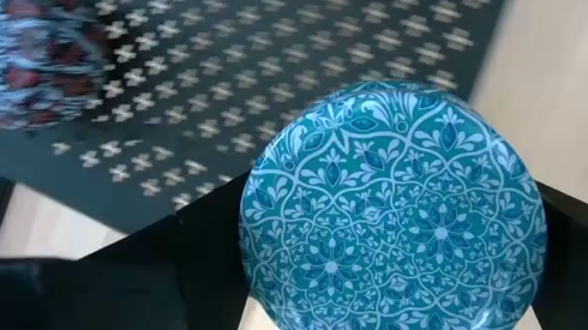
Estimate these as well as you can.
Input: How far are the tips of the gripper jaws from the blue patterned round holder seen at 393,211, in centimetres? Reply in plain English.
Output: The blue patterned round holder seen at 393,211 is located 3.7cm from the end effector's fingertips.
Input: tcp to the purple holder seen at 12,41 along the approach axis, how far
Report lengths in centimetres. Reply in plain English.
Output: Along the gripper's pointing direction, the purple holder seen at 12,41 lies ahead of the fingertips by 3.4cm.
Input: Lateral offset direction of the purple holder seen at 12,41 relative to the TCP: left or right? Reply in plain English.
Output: To line up with the purple holder seen at 12,41, the gripper must shift left.
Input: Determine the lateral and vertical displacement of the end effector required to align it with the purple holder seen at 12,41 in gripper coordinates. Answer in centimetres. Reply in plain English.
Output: To center the purple holder seen at 12,41 on the tool axis, the gripper moves 12.3cm to the left and 3.5cm up.
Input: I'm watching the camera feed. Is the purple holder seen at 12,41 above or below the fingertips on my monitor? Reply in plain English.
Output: In the 2D image, the purple holder seen at 12,41 is above the fingertips.
